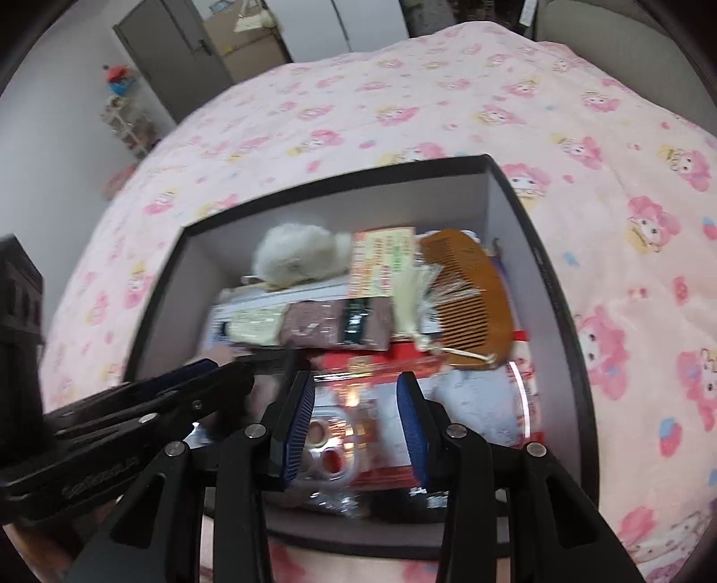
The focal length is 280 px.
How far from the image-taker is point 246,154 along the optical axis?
48.7cm

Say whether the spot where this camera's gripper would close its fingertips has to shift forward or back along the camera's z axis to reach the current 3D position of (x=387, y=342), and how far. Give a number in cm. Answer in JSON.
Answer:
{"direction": "forward", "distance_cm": 4.1}

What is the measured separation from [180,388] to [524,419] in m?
0.177

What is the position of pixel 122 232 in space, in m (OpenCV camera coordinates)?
(-0.579, -0.186, 0.486)

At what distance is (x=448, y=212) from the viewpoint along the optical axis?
8.45 inches

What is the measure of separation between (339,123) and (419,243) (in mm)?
383

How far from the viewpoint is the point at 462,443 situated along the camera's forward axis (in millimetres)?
69

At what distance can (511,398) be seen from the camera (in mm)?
134

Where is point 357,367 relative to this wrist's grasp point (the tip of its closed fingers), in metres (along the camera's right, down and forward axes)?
(0.000, 0.001, 0.042)

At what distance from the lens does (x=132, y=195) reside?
633 mm

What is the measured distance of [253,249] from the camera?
26.2cm

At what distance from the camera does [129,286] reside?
0.388m

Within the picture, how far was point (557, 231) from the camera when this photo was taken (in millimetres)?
221

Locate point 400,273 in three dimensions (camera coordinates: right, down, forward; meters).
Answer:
(0.035, -0.025, 0.208)

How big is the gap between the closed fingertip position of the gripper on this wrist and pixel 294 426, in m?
0.053

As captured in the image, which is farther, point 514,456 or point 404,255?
point 404,255

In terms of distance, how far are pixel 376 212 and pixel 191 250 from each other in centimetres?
19.4

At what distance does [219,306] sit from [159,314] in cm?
6.8

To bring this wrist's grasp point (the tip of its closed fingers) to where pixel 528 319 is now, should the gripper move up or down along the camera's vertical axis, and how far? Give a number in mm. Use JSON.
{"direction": "up", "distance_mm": 28}

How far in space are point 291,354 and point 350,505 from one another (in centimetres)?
10.7

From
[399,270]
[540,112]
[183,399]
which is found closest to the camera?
[183,399]

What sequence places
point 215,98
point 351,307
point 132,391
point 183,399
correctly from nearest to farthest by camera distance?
1. point 183,399
2. point 132,391
3. point 351,307
4. point 215,98

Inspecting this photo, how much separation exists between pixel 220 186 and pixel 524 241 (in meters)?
0.512

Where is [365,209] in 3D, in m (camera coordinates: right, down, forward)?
(0.009, -0.081, 0.221)

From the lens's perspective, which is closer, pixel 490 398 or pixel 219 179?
pixel 490 398

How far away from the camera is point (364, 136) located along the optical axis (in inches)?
15.77

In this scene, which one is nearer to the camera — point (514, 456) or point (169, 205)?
point (514, 456)
